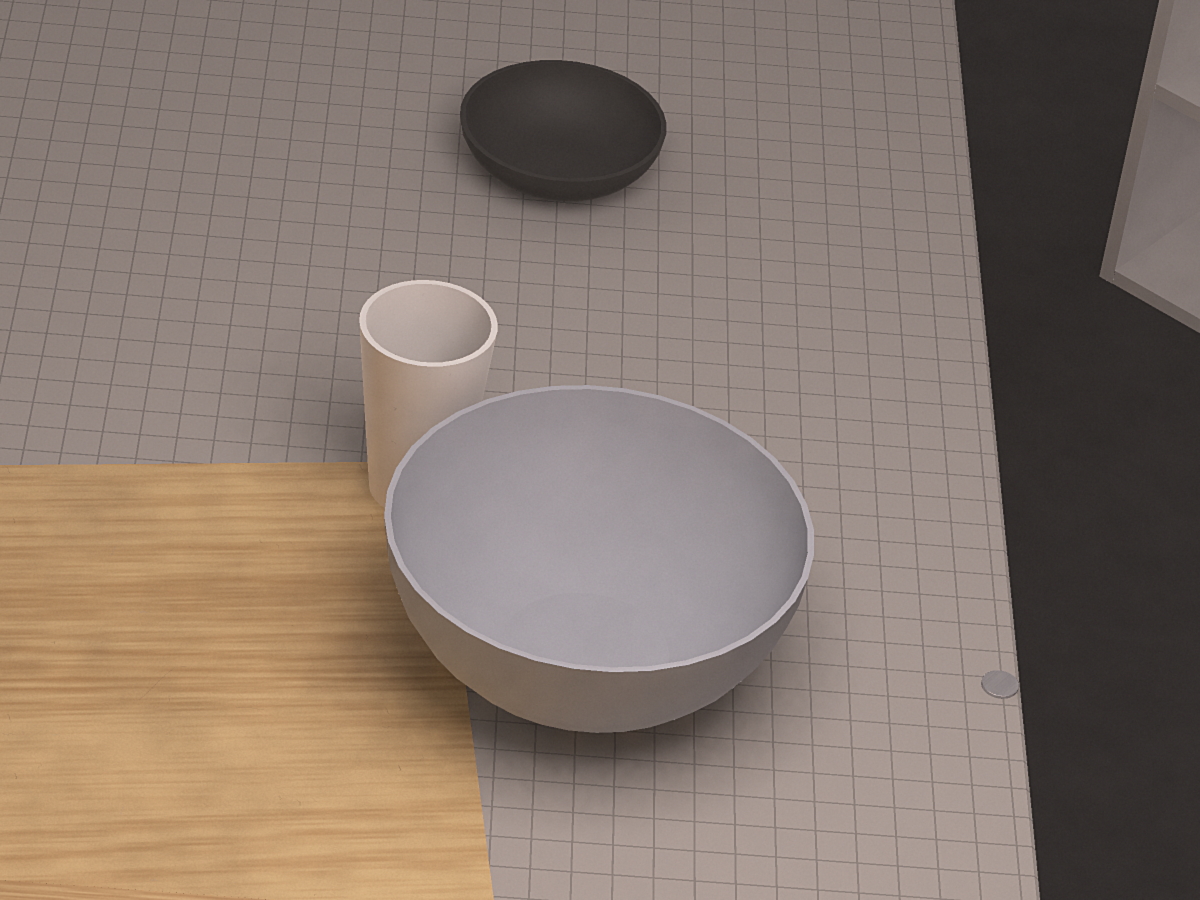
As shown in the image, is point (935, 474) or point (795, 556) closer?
point (795, 556)

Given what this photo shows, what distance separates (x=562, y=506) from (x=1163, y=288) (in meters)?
1.54

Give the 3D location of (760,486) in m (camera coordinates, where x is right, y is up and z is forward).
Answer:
(0.077, -0.017, 1.875)

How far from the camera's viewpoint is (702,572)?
6.217 feet

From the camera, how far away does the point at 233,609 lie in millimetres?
1876

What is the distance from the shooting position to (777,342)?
207.1 centimetres

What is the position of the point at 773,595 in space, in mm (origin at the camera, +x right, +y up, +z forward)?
(82, -69, 1853)

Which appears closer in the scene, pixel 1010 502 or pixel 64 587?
pixel 64 587

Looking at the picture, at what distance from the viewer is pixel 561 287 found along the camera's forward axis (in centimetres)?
209.0

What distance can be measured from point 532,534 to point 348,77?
0.42 metres

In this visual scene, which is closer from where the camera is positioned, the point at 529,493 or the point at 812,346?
the point at 529,493

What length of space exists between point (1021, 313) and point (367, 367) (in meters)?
1.52

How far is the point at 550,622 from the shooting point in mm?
1883

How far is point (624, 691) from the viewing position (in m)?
1.75

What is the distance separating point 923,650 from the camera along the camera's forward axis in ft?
6.23

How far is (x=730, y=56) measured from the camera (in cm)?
227.0

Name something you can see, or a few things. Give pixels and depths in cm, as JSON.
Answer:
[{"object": "bowl", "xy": [562, 129], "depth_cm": 219.2}, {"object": "cup", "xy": [419, 366], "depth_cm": 186.4}]

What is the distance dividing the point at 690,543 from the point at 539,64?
0.40 metres
